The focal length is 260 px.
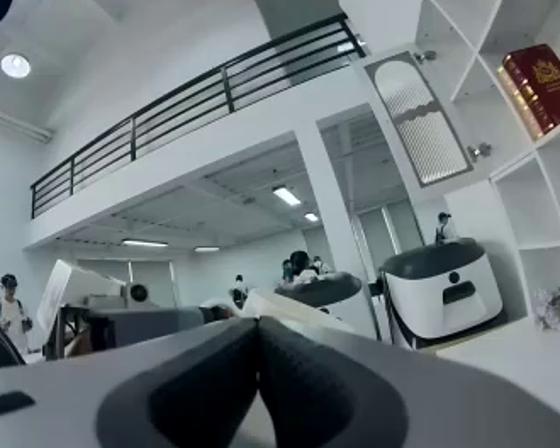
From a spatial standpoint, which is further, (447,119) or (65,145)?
(65,145)

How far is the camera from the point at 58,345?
0.480 feet

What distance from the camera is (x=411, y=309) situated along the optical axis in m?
1.163

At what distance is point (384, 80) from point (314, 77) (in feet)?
5.684

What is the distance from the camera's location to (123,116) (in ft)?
10.330

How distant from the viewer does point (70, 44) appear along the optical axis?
2.957 meters

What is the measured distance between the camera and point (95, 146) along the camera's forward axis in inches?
128.63

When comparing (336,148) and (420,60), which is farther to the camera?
(336,148)

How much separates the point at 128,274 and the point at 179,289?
140.9cm

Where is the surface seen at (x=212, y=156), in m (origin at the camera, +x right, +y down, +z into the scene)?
(-0.679, -0.677, 2.478)

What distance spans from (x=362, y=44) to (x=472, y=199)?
6.220ft

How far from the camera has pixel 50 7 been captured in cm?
218.2

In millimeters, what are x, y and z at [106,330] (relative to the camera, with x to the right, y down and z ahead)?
(-121, 78, 154)

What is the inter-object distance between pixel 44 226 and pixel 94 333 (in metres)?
4.982

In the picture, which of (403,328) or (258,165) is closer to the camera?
(403,328)

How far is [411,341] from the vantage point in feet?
3.863

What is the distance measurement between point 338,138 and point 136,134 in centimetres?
266.4

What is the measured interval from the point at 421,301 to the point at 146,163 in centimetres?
297.0

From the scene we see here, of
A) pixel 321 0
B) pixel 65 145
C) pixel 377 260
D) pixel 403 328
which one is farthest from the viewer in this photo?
pixel 377 260

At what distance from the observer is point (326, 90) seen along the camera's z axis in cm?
218.8

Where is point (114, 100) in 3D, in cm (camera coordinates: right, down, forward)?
(-257.6, -188.6, 324.3)

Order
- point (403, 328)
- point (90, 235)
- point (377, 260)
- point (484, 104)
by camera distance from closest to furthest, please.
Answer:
point (484, 104)
point (403, 328)
point (90, 235)
point (377, 260)

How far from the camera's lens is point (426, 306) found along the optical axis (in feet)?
3.631
